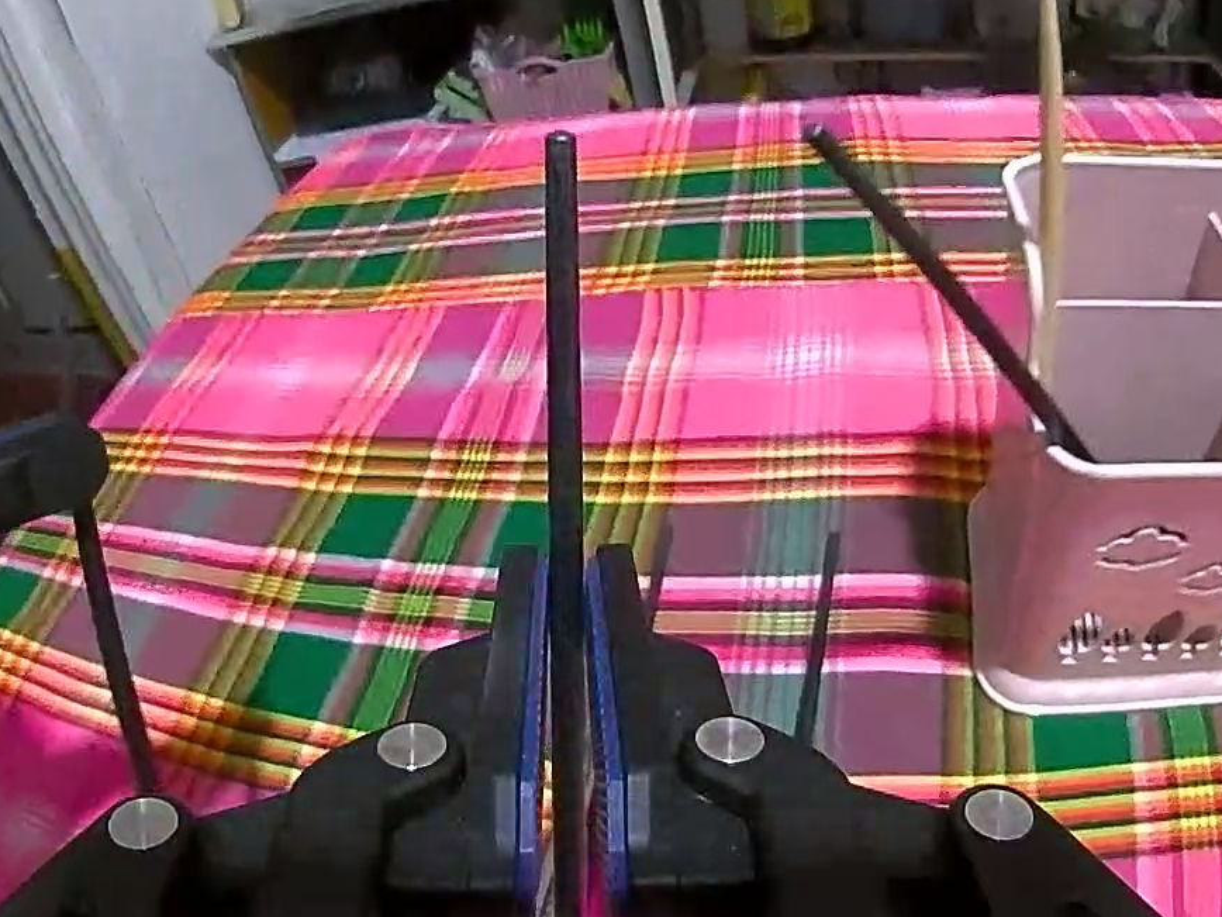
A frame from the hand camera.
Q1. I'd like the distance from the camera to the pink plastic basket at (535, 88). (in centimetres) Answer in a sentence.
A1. The estimated depth of the pink plastic basket at (535, 88) from the camera is 130.3 centimeters.

